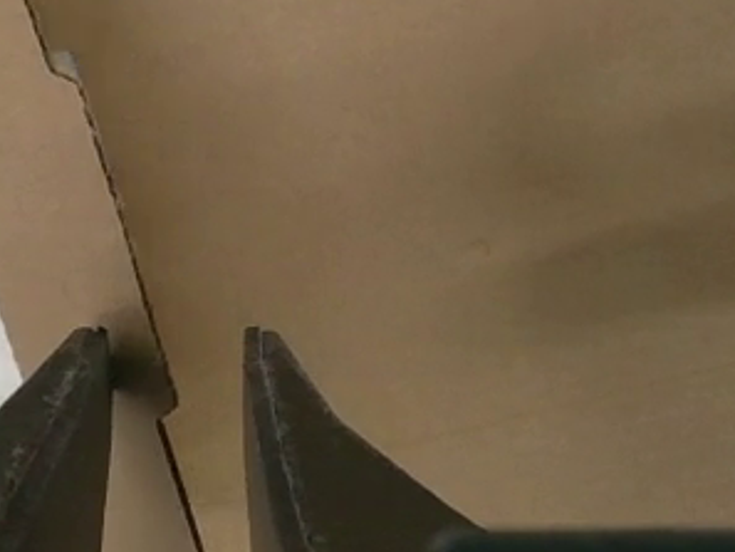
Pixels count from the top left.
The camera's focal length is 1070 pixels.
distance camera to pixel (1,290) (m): 0.170
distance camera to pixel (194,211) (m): 0.189
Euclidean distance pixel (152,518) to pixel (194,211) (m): 0.055
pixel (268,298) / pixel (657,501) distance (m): 0.086
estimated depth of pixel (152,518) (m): 0.190
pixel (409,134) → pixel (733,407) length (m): 0.082
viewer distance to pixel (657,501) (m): 0.217
